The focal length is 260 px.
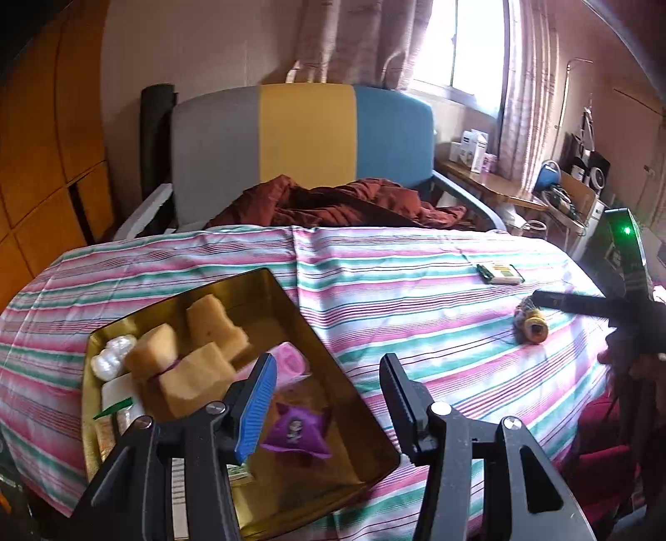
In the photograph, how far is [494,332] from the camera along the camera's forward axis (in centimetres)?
33.7

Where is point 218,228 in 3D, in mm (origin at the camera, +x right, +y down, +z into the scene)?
(-260, -151, 562)

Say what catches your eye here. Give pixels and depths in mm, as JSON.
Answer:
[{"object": "gold tray", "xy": [302, 338], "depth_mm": 282}, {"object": "cluttered side table", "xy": [501, 186], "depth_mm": 1022}, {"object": "purple pouch", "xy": [298, 429], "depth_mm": 194}, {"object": "dark red cloth", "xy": [346, 204], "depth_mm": 626}, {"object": "pink roll", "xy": [287, 362], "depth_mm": 218}]

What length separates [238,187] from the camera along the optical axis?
913 millimetres

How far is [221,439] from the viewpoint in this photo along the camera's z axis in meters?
0.062

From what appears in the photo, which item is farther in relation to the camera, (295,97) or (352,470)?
(295,97)

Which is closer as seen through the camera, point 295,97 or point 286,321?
point 286,321

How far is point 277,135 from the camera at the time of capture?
0.836m

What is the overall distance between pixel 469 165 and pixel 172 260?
1.431 meters

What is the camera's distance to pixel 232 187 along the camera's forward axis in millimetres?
908

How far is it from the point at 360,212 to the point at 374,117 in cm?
57.2

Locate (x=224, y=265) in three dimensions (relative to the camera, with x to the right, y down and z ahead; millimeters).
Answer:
(-174, -43, 408)

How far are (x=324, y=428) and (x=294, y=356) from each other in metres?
0.073

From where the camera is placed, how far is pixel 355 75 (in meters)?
0.848

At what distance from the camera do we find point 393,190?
0.653m

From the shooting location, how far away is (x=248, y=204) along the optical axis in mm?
596

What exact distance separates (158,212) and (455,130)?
1637 mm
